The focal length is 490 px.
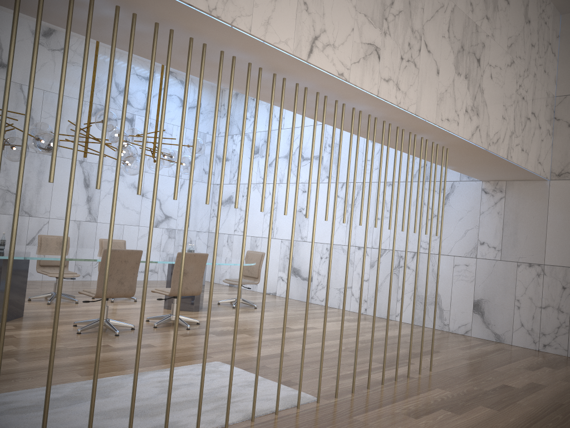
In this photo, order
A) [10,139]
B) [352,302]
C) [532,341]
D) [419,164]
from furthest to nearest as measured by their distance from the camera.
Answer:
[352,302] > [532,341] > [10,139] > [419,164]

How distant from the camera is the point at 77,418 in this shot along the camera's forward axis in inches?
125

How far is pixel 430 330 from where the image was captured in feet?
26.7

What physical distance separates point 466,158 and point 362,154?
11.6ft

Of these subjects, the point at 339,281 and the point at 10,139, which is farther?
the point at 339,281

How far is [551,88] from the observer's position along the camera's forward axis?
23.7 ft

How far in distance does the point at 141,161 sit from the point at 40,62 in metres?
8.40

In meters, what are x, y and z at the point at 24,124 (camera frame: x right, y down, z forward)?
(-1.23, -0.42, 2.33)

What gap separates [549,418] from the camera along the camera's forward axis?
4.14 m

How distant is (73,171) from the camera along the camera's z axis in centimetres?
249

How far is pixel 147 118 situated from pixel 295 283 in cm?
808

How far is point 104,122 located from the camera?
2604 mm

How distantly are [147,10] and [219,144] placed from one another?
1011cm

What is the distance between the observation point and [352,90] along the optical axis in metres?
3.87

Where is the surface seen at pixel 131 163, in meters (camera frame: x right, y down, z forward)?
(-2.13, -0.71, 6.87)

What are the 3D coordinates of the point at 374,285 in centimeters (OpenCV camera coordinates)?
(167, 132, 918)

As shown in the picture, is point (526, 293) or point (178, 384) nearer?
point (178, 384)

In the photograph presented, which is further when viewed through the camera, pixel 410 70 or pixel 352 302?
pixel 352 302

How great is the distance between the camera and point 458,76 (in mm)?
5003

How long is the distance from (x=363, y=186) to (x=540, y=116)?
13.2ft

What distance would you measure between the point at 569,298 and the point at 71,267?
9.06m

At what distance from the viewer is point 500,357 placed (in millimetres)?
6451

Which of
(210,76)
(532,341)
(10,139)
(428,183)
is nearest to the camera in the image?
(210,76)
